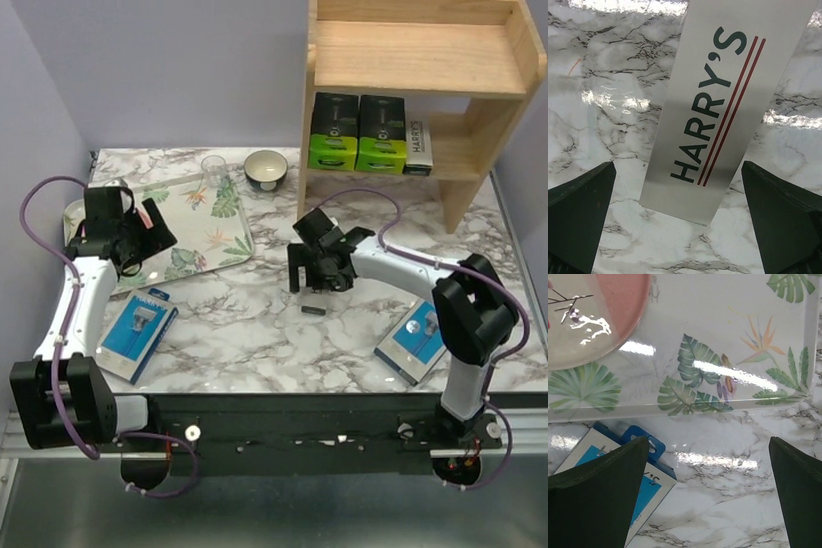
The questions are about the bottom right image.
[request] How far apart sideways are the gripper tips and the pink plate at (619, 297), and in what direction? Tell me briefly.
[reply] Roughly 3.8 in to the left.
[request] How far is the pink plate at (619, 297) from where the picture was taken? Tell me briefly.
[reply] I'd say 9.0 in.
